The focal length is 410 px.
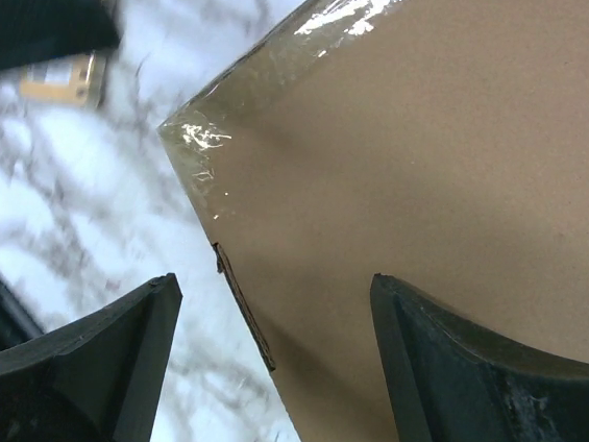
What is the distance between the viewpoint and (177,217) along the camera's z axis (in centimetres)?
26.4

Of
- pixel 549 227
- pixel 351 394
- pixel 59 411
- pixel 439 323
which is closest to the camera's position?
pixel 59 411

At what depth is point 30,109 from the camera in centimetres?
32.4

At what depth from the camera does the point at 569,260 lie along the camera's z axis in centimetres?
12.9

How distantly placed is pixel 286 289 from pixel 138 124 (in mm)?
179

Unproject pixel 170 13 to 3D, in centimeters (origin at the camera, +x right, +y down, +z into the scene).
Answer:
(-8.1, -13.5, 26.7)

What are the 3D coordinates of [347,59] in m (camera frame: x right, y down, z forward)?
(0.021, -0.062, 0.159)

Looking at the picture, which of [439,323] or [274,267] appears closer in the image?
[439,323]

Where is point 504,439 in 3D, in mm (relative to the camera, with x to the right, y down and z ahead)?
(31, 32, 59)

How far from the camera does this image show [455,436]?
0.247ft

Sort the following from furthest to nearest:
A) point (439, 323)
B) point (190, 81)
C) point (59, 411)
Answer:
1. point (190, 81)
2. point (439, 323)
3. point (59, 411)

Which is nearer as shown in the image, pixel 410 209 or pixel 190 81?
pixel 410 209

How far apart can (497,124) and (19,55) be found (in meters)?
0.138

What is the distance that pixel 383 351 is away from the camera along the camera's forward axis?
0.134 meters

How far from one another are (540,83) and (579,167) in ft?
0.099

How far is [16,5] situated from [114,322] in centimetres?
6.9

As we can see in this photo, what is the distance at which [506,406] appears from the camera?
0.057 m

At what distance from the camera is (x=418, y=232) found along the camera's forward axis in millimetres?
147

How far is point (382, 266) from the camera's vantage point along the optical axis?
0.497 feet

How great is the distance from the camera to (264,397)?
0.238 metres

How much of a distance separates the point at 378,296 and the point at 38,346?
10.0cm

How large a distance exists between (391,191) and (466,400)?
3.63 inches
